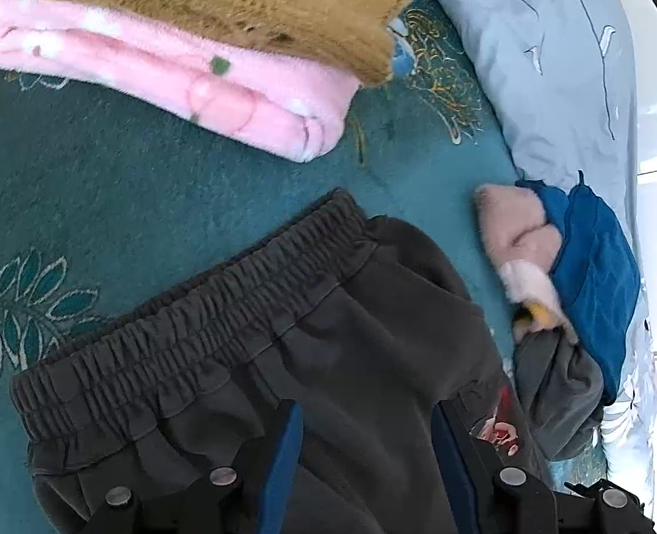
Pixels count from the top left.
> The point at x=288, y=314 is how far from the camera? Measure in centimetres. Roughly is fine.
18 centimetres
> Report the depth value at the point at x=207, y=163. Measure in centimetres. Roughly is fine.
19 centimetres
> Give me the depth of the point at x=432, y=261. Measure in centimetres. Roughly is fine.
22 centimetres
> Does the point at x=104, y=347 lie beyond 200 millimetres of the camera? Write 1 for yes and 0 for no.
0
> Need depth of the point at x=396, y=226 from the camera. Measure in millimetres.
226 millimetres
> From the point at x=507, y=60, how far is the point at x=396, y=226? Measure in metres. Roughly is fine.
0.37 metres
